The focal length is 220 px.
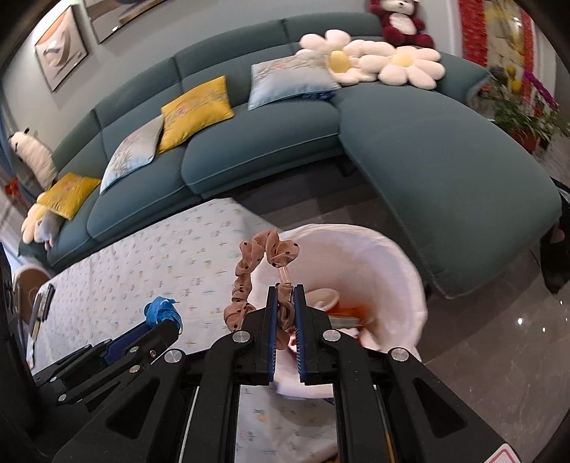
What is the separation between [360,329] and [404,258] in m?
0.192

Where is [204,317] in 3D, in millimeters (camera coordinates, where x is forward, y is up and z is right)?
(330, -127, -134)

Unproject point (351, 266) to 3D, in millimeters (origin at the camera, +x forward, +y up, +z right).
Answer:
(399, -50, 122)

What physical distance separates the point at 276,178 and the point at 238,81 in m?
0.645

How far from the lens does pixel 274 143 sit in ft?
2.686

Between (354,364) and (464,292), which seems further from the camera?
(464,292)

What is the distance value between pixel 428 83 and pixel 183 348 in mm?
1411

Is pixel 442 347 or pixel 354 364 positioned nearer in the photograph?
pixel 354 364

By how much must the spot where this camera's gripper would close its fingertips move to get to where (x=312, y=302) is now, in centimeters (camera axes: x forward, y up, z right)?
(30.8, -9.1, 5.2)

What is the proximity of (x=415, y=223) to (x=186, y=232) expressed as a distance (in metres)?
0.535

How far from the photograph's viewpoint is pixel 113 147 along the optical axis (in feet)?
3.582

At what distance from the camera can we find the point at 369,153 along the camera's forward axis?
24.52 inches

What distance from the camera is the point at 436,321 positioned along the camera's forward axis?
60.1cm

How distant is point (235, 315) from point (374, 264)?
0.283 meters

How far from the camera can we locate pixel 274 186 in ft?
3.860

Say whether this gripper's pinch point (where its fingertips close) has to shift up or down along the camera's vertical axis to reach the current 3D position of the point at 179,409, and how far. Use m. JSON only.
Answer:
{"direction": "down", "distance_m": 0.017}

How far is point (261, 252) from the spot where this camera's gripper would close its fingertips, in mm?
35

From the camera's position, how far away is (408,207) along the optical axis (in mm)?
485

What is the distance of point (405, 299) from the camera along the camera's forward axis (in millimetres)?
279

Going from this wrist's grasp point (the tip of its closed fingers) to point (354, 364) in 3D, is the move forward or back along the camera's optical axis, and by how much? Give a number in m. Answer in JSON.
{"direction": "back", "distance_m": 0.067}

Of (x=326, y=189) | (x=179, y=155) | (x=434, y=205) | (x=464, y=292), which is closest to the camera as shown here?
(x=464, y=292)

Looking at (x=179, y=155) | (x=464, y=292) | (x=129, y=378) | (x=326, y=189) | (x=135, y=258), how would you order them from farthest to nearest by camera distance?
1. (x=326, y=189)
2. (x=179, y=155)
3. (x=135, y=258)
4. (x=464, y=292)
5. (x=129, y=378)

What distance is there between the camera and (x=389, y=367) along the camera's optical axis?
0.201ft

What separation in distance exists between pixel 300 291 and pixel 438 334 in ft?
2.452

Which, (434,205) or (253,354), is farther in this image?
(434,205)

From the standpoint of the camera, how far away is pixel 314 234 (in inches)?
13.88

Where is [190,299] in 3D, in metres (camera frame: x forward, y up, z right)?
(0.356, -0.106, -0.169)
